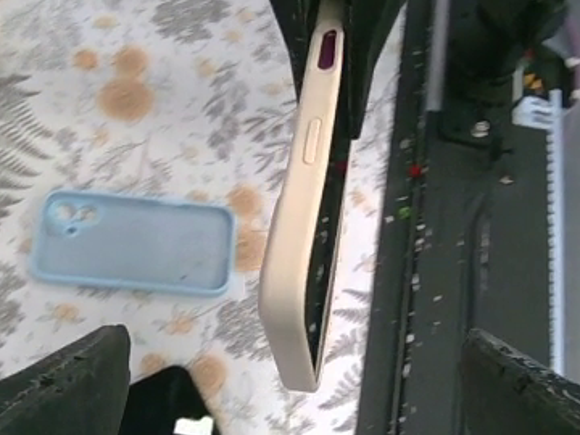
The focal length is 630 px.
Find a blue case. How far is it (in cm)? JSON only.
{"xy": [97, 240], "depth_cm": 48.9}
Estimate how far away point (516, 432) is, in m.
0.11
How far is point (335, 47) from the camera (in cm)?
20.9
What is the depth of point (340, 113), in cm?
23.2
